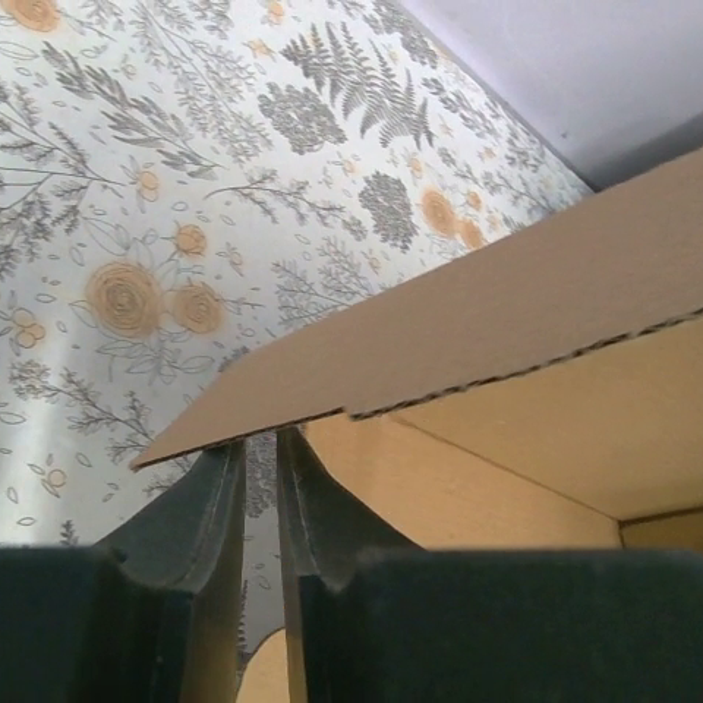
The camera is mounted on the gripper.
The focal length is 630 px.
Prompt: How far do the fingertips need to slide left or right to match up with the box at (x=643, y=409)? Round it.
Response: 15 centimeters to the right

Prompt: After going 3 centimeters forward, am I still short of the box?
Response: yes

